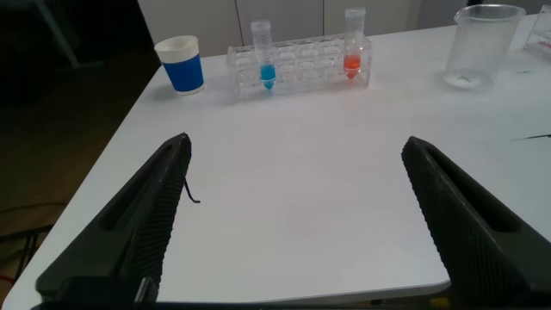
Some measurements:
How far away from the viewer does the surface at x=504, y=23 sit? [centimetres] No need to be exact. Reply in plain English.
The surface at x=504, y=23 appears at a camera distance of 38 centimetres.
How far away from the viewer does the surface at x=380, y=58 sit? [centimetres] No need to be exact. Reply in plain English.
The surface at x=380, y=58 appears at a camera distance of 56 centimetres.
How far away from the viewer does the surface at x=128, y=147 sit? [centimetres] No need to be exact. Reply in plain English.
The surface at x=128, y=147 appears at a camera distance of 43 centimetres.
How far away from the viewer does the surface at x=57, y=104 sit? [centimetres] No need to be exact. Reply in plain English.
The surface at x=57, y=104 appears at a camera distance of 240 centimetres.
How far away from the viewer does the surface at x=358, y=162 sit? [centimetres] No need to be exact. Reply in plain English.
The surface at x=358, y=162 appears at a camera distance of 35 centimetres.
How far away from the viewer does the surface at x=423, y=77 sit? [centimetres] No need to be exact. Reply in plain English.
The surface at x=423, y=77 appears at a camera distance of 48 centimetres.
